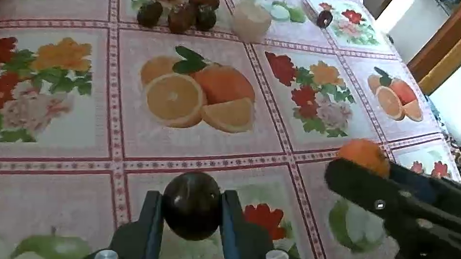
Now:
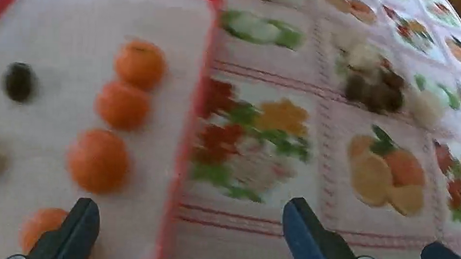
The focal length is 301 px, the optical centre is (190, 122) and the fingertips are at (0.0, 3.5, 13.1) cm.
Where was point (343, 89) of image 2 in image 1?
[138, 18]
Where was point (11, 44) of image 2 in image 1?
out of view
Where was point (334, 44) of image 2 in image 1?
out of view
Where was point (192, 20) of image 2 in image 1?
out of view
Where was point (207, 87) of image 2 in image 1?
out of view
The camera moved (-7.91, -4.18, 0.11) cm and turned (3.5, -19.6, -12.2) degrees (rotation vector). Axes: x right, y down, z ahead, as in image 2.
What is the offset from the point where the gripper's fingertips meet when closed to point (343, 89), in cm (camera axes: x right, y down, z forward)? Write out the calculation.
Match in image 1: (138, 18)
Lens distortion: too large to triangulate
Estimated depth ≈ 24.5 cm
Right of the camera ≈ 13.8 cm
Down from the camera ≈ -2.9 cm
From the fingertips = (right, down, depth) − fingertips = (13.8, -2.9, 24.5) − (0.0, 3.5, 13.1) = (13.8, -6.4, 11.4) cm
Between the fingers? no
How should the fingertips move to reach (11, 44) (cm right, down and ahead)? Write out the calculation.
Match in image 1: out of view, so can't triangulate
Estimated depth ≈ 22.3 cm
Right of the camera ≈ -15.6 cm
Down from the camera ≈ -6.7 cm
From the fingertips = (right, down, depth) − fingertips = (-15.6, -6.7, 22.3) − (0.0, 3.5, 13.1) = (-15.6, -10.2, 9.2) cm
Between the fingers? no
